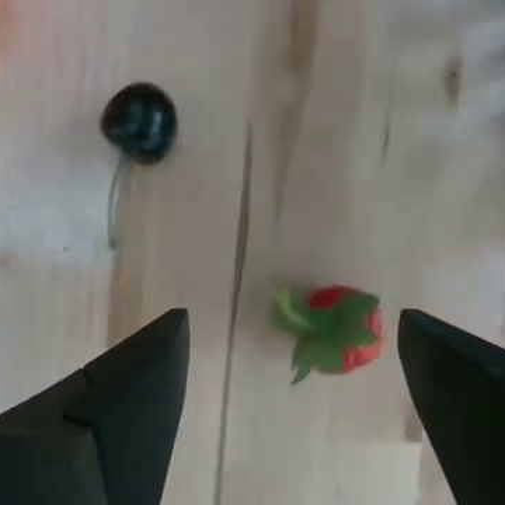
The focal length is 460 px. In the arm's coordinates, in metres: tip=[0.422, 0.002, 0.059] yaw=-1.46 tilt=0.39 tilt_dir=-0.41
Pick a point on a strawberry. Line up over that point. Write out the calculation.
Strawberry: pixel (334, 330)
Where the gripper would land: (256, 295)
Gap right in the picture ≈ 0.021 m
Gap up in the picture ≈ -0.009 m
Picture right, in the arm's axes = (cos(yaw), sin(yaw)) = (cos(-1.46), sin(-1.46)) = (0.111, -0.994)
Picture up, in the arm's axes = (-sin(yaw), cos(yaw)) = (0.994, 0.111)
Move = gap right × picture right + gap up × picture up = 0.021 × (0.111, -0.994) + (-0.009) × (0.994, 0.111) = (-0.007, -0.022) m
Target = tip + move = (0.422, 0.002) + (-0.007, -0.022) = (0.415, -0.020) m
Distance to move = √((-0.007)² + (-0.022)²) = 0.023 m
Lined up already (within 0.02 m)? 0.023 ≥ 0.02, so no
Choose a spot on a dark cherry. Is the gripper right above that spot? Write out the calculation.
Dark cherry: pixel (139, 119)
Where the gripper would land: (256, 295)
Gap right in the picture ≈ -0.041 m
Gap up in the picture ≈ 0.058 m
Picture right, in the arm's axes = (cos(yaw), sin(yaw)) = (cos(-1.46), sin(-1.46)) = (0.111, -0.994)
Picture up, in the arm's axes = (-sin(yaw), cos(yaw)) = (0.994, 0.111)
Move = gap right × picture right + gap up × picture up = -0.041 × (0.111, -0.994) + 0.058 × (0.994, 0.111) = (0.053, 0.047) m
Target = tip + move = (0.422, 0.002) + (0.053, 0.047) = (0.475, 0.049) m
Distance to move = √(0.053² + 0.047²) = 0.071 m
Lined up (within 0.02 m)? 0.071 ≥ 0.02, so no
